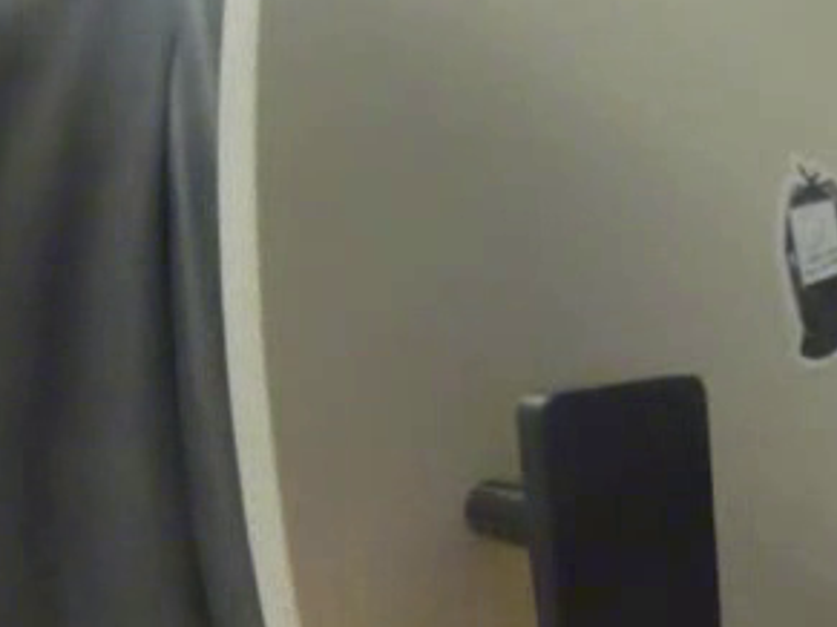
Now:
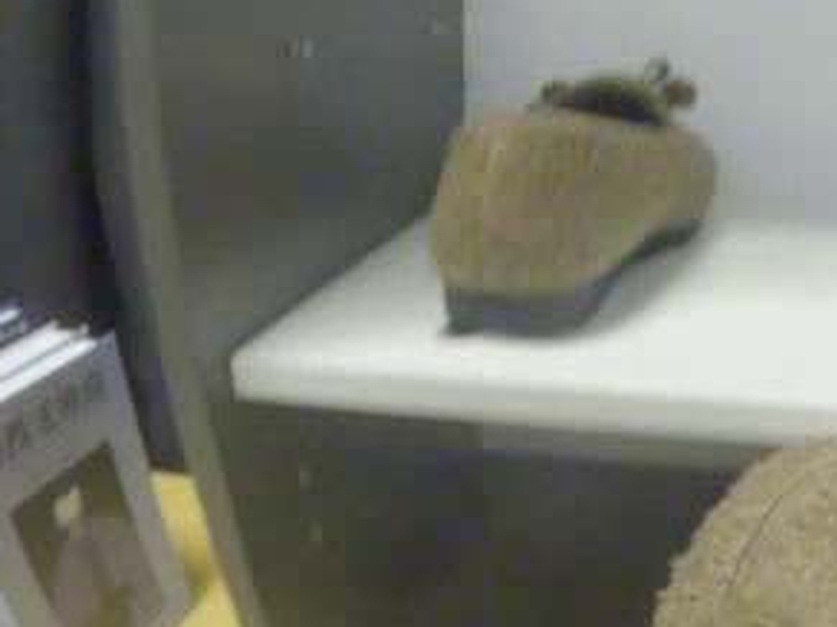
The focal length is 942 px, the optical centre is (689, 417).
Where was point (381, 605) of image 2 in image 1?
out of view
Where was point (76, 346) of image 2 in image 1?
out of view
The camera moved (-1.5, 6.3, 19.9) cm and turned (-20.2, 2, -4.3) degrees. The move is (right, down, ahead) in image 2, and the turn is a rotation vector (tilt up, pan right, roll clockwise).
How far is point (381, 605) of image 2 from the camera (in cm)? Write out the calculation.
In image 1: out of view, so can't triangulate
Depth: about 44.0 cm
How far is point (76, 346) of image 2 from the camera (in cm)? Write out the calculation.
In image 1: out of view, so can't triangulate
Depth: about 48.5 cm
